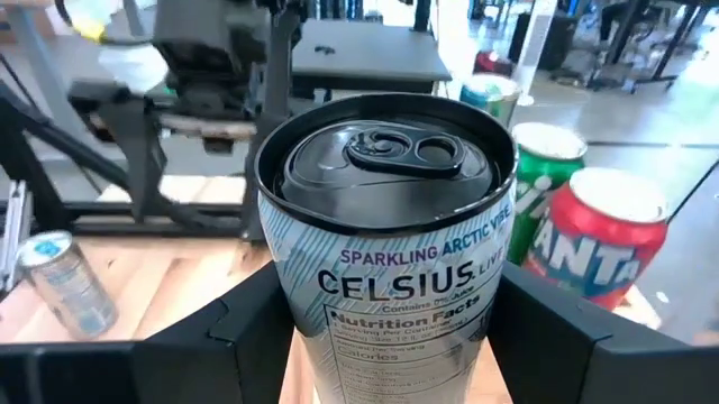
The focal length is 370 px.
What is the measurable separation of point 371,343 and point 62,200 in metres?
0.67

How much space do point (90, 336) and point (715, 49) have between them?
6057 millimetres

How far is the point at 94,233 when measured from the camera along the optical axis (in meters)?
0.59

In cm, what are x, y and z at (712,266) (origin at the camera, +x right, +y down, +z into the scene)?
(172.7, 30.0, 174.9)

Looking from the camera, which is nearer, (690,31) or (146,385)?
(146,385)

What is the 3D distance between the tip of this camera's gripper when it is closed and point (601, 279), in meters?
0.18

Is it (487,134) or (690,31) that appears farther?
(690,31)

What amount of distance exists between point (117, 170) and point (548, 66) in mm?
4417

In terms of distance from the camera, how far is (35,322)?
0.46 m

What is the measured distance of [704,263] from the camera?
1768mm

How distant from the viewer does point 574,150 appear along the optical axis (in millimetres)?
266

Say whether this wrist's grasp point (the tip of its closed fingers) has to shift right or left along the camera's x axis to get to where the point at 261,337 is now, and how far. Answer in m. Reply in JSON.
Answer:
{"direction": "left", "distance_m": 0.029}

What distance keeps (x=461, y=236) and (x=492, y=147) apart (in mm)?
26

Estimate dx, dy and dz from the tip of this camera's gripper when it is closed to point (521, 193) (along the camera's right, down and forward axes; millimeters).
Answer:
(115, -27, 166)

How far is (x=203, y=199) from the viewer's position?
0.67 metres

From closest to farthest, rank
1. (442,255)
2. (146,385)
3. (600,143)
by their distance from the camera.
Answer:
(146,385) → (442,255) → (600,143)

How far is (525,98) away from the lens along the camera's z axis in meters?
3.27

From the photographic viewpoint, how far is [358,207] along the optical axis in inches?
2.53

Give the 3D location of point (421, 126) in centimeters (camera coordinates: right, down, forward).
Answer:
(1.6, -1.8, 8.6)

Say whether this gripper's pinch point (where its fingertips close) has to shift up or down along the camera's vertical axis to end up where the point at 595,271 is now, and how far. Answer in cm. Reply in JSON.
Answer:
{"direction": "down", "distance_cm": 2.2}

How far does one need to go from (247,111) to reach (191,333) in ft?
0.79

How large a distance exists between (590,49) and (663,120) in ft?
4.78

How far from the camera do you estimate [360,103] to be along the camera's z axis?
0.295 ft

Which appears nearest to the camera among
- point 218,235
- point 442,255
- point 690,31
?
point 442,255

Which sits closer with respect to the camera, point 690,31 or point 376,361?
point 376,361

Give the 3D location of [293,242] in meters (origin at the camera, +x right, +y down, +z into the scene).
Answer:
(-0.011, 0.007, 0.065)

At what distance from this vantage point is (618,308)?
31.1 centimetres
